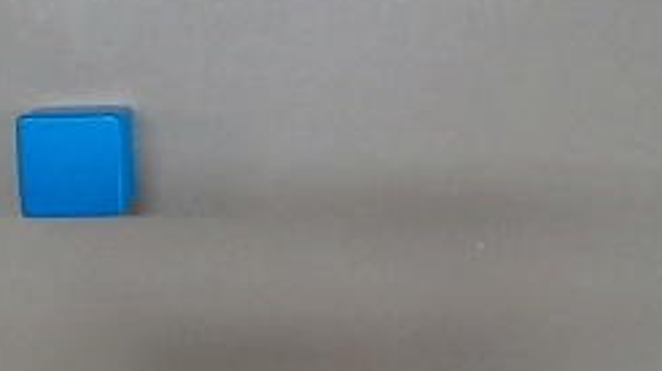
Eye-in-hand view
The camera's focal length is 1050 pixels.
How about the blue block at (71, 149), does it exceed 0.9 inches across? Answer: yes
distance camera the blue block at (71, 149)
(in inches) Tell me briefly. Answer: 19.5 inches or so.
